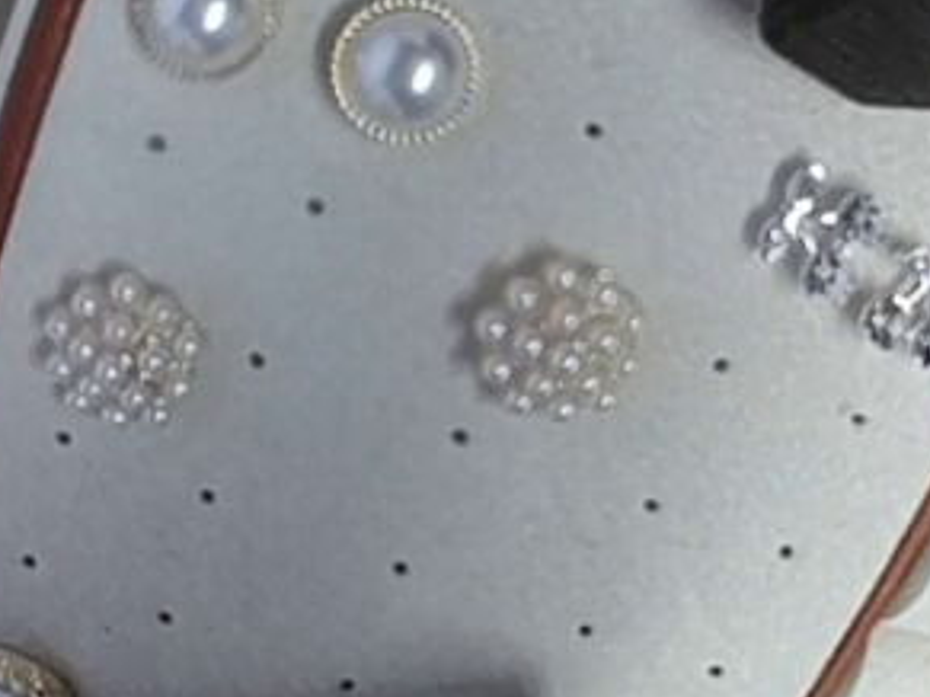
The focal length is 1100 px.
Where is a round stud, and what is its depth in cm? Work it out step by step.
Pixel: (404, 55)
Endpoints: (330, 68), (477, 68)
Size in the image = 477 - 330 = 147 px
Physical size ≈ 1.2 cm
Distance = focal length × physical size / size in the image = 1100 × 1.2 / 147 = 9.0 cm
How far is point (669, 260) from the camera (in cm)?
9.1
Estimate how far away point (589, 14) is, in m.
0.09
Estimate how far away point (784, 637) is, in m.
0.10
